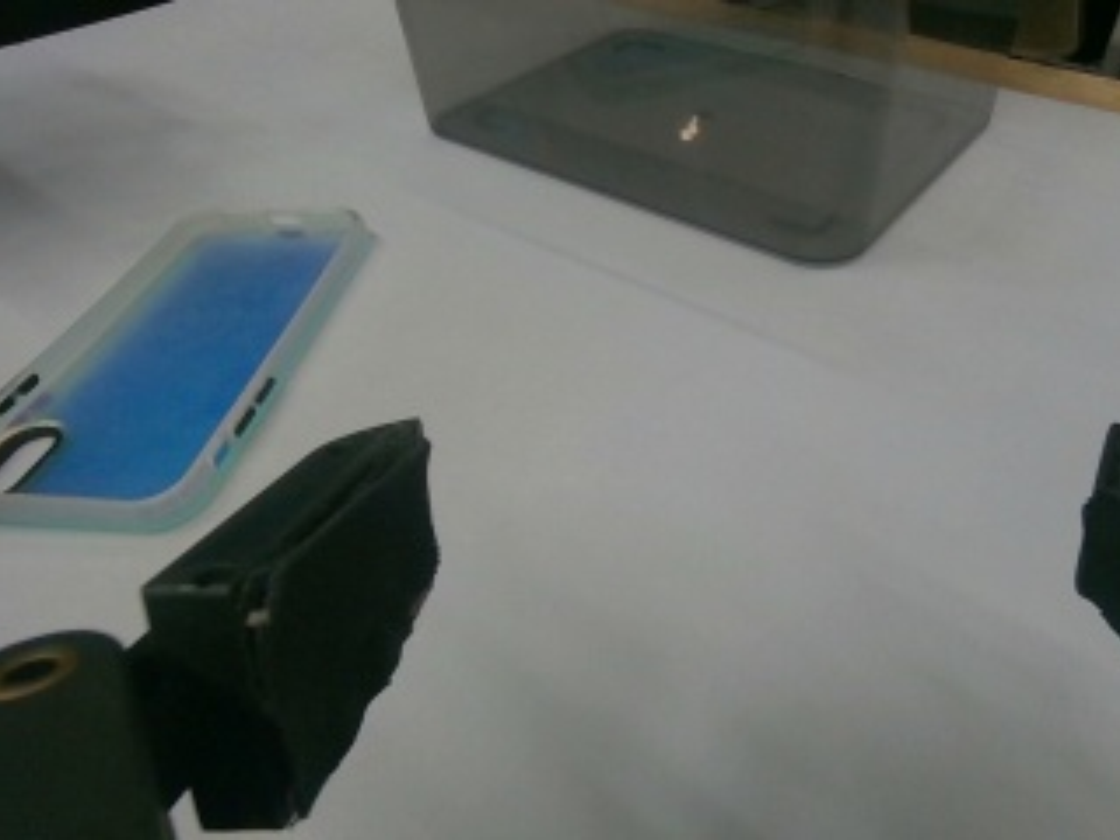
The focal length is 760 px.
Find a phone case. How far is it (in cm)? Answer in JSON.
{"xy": [131, 411], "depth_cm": 22.6}
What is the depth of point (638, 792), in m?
0.150
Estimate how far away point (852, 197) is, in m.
0.255
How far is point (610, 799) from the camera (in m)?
0.149
